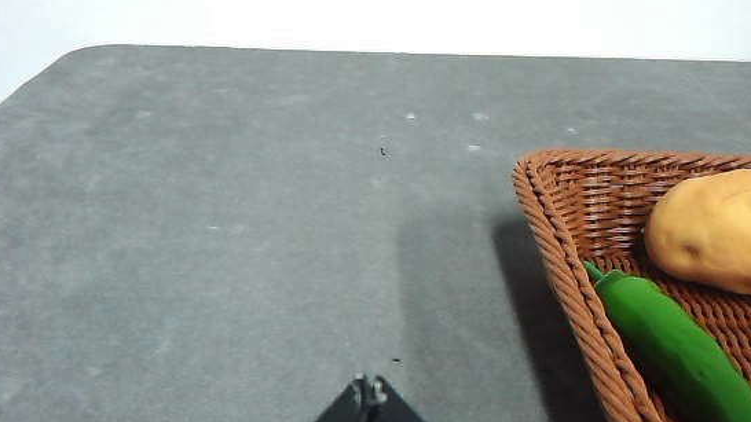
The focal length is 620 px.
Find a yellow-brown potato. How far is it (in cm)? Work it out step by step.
Location: (721, 230)
Endpoints: (721, 173), (721, 287)
Apparent size = 287 - 173 = 114 px
Real size ~ 5.9 cm
Depth = focal length * real size / apparent size = 620 * 5.9 / 114 = 32.1 cm
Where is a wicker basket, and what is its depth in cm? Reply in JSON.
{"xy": [586, 198], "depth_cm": 36.6}
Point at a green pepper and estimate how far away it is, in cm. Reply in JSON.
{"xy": [696, 377], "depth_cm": 24.9}
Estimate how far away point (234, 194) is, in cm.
43.4
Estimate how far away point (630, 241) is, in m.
0.372
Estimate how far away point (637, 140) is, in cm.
53.7
